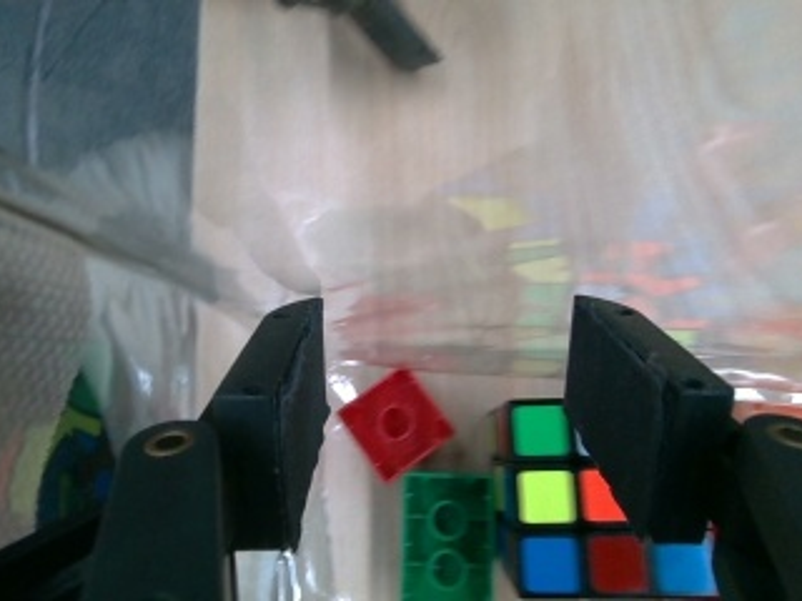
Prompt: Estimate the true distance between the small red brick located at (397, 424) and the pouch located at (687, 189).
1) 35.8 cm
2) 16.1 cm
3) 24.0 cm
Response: 2) 16.1 cm

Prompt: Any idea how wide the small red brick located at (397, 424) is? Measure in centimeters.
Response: 3.1 cm

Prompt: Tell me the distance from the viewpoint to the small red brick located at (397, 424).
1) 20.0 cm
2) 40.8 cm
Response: 1) 20.0 cm

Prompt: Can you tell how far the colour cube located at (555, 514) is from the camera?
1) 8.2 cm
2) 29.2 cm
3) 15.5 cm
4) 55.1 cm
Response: 3) 15.5 cm

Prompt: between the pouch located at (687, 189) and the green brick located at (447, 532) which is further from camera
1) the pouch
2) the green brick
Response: 1) the pouch

